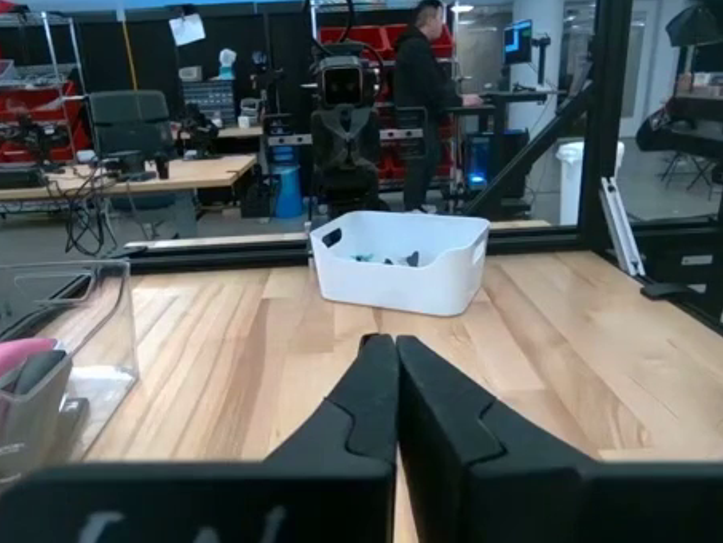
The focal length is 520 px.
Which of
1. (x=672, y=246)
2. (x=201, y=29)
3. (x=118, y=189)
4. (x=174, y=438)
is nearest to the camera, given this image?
(x=174, y=438)

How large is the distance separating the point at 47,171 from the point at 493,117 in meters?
3.305

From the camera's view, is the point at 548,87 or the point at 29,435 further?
the point at 548,87

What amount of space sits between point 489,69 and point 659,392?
4.631m

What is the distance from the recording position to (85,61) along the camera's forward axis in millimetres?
4872

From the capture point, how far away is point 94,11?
4.805 meters

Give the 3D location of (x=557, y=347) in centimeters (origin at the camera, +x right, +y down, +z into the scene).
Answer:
(19.0, 7.4, 50.3)

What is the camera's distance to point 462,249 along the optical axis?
551mm

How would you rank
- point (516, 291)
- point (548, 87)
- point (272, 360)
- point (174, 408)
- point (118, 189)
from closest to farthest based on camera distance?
point (174, 408) → point (272, 360) → point (516, 291) → point (118, 189) → point (548, 87)

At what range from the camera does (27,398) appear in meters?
0.344

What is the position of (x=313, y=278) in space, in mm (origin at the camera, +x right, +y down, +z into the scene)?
(-67, 10, 717)

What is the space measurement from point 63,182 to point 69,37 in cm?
364.4

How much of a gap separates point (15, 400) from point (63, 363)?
51 millimetres

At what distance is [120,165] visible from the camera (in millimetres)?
2150

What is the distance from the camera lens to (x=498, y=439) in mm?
64

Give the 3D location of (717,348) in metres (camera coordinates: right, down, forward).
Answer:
(0.335, 0.073, 0.488)

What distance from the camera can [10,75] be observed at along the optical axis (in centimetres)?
466.7

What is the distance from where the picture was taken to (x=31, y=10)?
15.266 ft

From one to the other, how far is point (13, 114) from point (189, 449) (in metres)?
5.567

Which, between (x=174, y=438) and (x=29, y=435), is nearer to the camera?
(x=29, y=435)

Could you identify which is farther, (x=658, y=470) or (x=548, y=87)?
(x=548, y=87)

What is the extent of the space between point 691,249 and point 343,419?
864mm

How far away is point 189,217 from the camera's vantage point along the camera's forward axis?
2.371 meters
